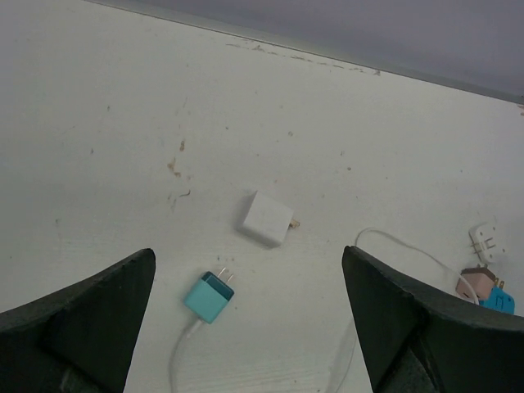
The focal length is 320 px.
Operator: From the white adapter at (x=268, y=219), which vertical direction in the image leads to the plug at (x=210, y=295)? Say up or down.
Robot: down
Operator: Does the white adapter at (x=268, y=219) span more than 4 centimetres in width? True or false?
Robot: True.
